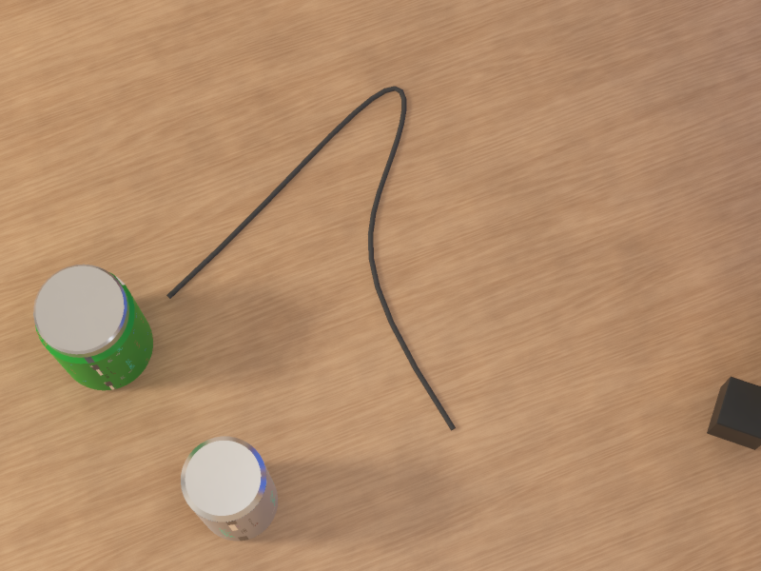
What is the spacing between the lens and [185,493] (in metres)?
1.129

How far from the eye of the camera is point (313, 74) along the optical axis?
1.361 m

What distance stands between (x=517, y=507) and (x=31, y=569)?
40.9 cm

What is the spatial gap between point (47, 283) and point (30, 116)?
23.7 cm

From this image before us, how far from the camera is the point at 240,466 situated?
113.2 cm

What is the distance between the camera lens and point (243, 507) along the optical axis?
112.3cm

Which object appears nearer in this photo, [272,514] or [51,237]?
[272,514]

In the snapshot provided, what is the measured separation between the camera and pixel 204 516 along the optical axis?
3.690 feet

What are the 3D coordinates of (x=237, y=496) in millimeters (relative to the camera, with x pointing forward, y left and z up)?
(1126, 109, -160)

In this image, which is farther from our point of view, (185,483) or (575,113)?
(575,113)

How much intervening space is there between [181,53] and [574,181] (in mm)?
380

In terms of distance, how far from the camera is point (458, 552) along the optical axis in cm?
123.3

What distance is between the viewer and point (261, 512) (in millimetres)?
1163

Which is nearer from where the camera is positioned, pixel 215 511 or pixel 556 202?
pixel 215 511

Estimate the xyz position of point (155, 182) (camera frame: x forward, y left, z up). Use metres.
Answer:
(1.332, 0.202, 0.093)

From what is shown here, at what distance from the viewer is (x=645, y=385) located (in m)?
1.272

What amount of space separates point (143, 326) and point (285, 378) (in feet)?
0.436
